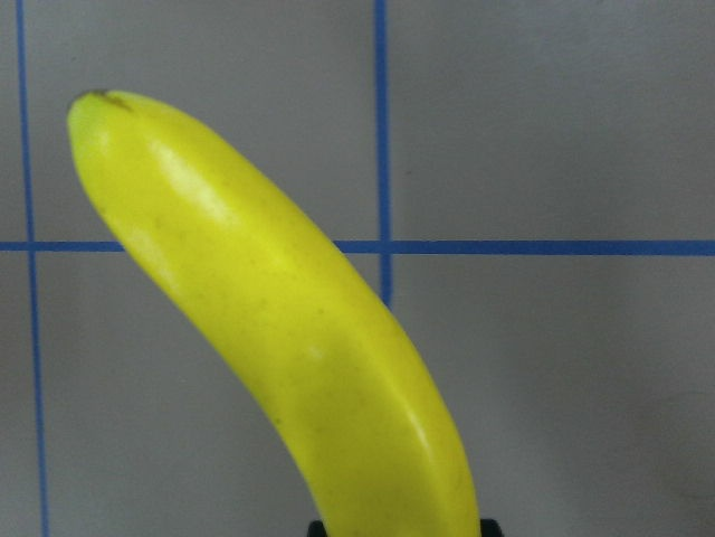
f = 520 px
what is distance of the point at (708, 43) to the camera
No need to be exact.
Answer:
0.32 meters
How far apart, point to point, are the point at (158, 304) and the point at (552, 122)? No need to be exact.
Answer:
0.38 meters
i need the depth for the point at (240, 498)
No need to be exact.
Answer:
0.47 meters
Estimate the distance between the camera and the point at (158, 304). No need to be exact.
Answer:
0.49 meters
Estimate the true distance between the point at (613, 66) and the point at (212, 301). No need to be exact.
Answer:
0.33 meters
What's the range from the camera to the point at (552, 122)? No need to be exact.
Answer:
0.35 meters
